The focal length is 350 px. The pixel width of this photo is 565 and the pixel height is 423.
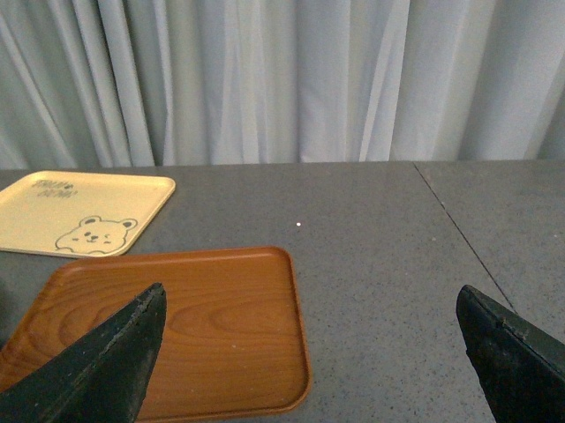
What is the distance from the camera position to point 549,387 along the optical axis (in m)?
0.069

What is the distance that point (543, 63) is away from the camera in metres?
0.597

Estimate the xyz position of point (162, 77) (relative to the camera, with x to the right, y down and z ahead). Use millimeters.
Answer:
(-213, -246, 620)

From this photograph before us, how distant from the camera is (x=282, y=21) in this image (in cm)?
58.7

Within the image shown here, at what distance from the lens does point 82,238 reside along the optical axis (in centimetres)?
51.8

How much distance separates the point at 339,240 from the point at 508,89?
0.441 m

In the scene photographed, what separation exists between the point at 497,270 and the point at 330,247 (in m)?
0.217

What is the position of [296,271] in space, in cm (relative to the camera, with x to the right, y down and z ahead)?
(1.7, 7.2, 45.2)

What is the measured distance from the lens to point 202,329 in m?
0.378

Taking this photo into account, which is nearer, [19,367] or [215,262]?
[19,367]

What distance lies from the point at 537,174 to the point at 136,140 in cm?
79.1

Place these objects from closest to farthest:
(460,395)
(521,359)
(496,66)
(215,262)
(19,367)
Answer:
(521,359) → (460,395) → (19,367) → (215,262) → (496,66)

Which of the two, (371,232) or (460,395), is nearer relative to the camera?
(460,395)

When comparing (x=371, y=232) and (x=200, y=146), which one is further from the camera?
(x=200, y=146)

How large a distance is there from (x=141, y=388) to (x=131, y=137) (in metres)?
0.685

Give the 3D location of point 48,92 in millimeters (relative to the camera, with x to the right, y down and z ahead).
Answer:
(-437, -230, 651)

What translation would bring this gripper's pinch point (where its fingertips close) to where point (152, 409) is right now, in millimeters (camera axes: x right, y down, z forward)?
(-123, 149, 207)

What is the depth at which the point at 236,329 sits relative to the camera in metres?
0.377

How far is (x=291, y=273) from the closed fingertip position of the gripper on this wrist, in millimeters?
346

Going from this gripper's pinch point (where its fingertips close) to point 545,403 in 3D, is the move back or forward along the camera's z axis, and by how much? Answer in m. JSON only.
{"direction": "back", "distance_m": 0.030}

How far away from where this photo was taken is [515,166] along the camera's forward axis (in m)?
0.711

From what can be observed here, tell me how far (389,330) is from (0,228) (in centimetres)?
58.9

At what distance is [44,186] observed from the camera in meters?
0.655

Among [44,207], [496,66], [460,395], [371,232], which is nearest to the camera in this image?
[460,395]

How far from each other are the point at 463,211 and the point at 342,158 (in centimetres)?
24.3

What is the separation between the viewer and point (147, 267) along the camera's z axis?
46.2 cm

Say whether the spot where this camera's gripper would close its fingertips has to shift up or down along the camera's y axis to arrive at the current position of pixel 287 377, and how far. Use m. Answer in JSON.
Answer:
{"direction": "down", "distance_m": 0.130}
